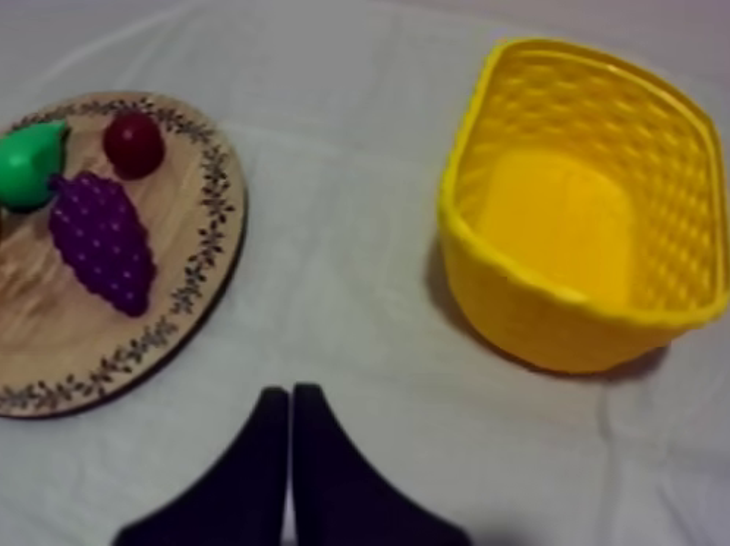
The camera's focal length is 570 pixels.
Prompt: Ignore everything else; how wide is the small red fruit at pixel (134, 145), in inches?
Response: In reality, the small red fruit at pixel (134, 145) is 1.8 inches wide.

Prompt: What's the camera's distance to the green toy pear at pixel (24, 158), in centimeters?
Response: From the lens, the green toy pear at pixel (24, 158) is about 41.4 centimeters away.

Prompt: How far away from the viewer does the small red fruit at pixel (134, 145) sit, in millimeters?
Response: The distance from the camera to the small red fruit at pixel (134, 145) is 424 millimeters.

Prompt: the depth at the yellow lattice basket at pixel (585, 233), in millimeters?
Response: The camera is separated from the yellow lattice basket at pixel (585, 233) by 407 millimeters.

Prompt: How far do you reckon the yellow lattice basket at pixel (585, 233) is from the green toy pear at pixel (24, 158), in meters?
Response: The direct distance between the yellow lattice basket at pixel (585, 233) and the green toy pear at pixel (24, 158) works out to 0.450 meters.

